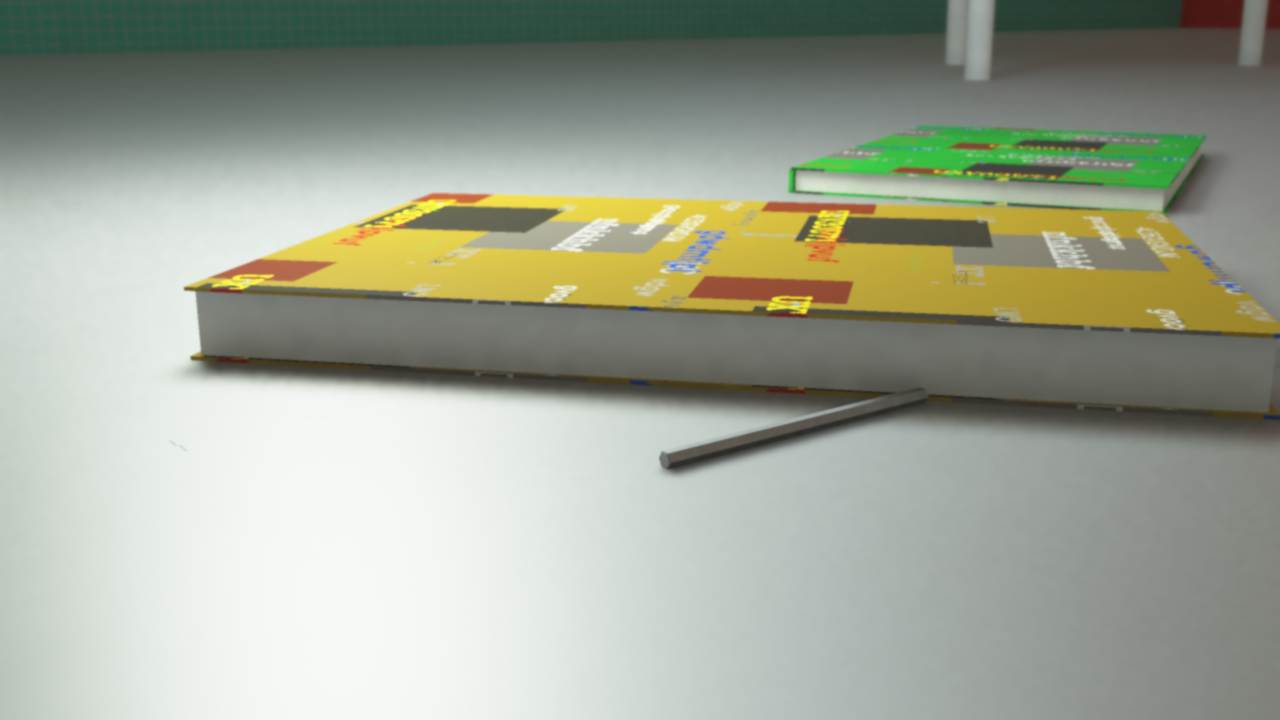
Any idea how far the book @ (763, 301) is from pixel (1017, 629)? Approx. 128 mm
What's the depth to the book @ (763, 301)? Approx. 295 mm
Please estimate how far pixel (1196, 174) lies from pixel (1050, 309). Approx. 416 mm
Pixel (305, 279) and pixel (1196, 174): which one is nearer to the camera? Pixel (305, 279)
Which of pixel (1017, 629) and pixel (936, 111) is at the front, depth-wise? Pixel (1017, 629)
what depth is pixel (1050, 309) at Approx. 286 mm
